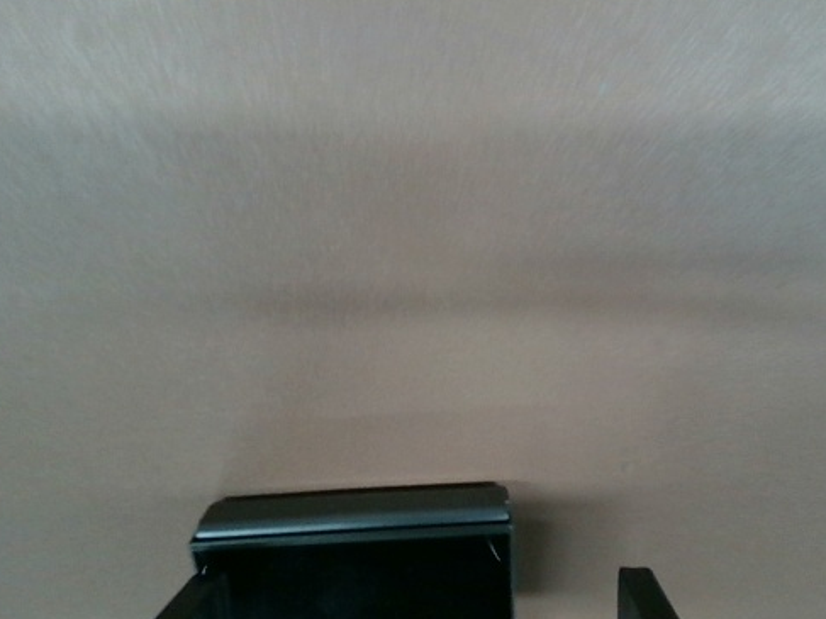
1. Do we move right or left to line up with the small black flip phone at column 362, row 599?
Left.
